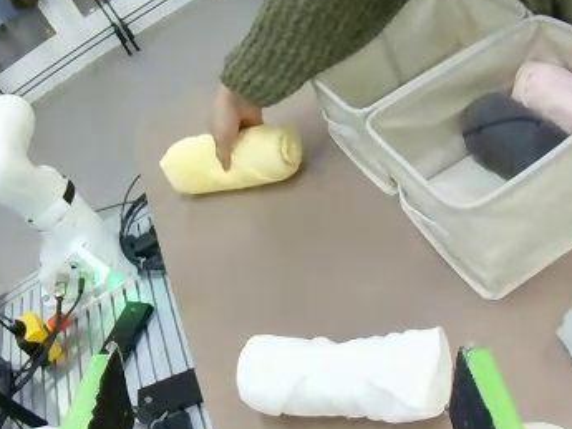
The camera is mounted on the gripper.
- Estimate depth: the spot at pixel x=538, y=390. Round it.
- Estimated at 53 centimetres.
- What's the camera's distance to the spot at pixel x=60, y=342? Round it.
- The depth is 110 centimetres.
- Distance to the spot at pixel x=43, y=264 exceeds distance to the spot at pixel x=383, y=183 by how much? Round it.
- 33 centimetres farther.
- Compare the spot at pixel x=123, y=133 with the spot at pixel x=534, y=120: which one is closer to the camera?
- That's the spot at pixel x=534, y=120.
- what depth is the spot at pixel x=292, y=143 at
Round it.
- Roughly 88 centimetres from the viewpoint.
